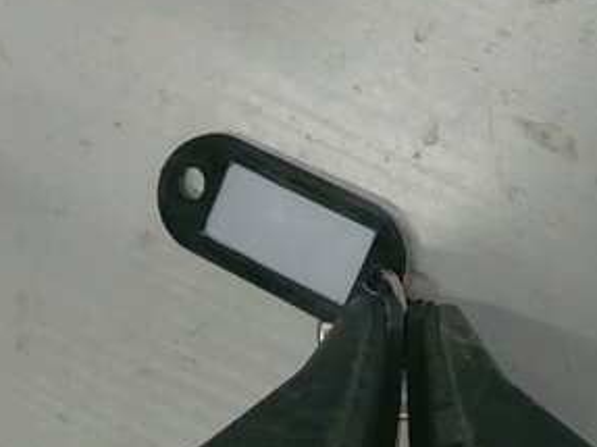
distance camera point column 277, row 32
Report lengths in meters.
Around 0.157 m
distance camera point column 140, row 423
Report lengths in meters.
Around 0.189 m
distance camera point column 516, row 142
Report lengths in meters.
Around 0.145 m
distance camera point column 387, row 9
Report lengths in meters.
Around 0.149 m
